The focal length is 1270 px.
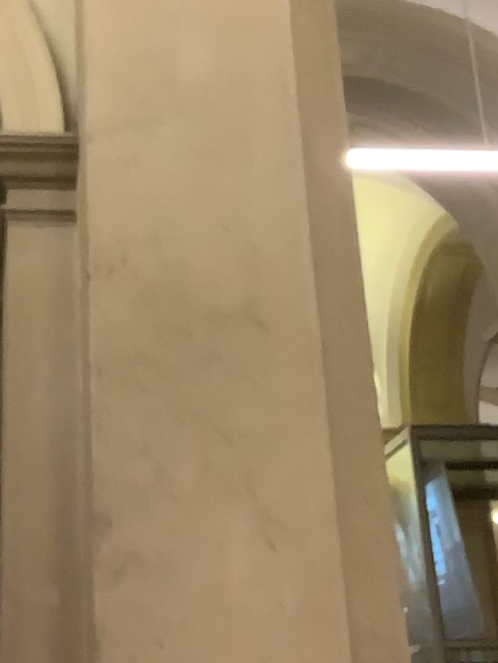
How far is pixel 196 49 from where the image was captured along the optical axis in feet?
10.2

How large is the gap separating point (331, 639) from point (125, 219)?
1027mm

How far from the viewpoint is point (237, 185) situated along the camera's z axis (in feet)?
9.89

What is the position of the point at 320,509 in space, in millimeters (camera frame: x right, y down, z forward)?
(154, 387, 2858)

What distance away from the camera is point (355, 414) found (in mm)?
3098

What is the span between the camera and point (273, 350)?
9.53ft

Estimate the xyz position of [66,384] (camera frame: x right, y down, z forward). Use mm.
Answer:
(-416, 123, 2897)

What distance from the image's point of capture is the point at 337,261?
3.16 metres

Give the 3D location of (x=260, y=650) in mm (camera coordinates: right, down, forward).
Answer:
(22, 650, 2684)

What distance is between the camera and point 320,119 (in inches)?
126

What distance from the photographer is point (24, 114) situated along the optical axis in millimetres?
3154

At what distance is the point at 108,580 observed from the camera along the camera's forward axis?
9.07 ft

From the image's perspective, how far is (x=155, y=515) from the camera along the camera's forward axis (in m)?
2.73
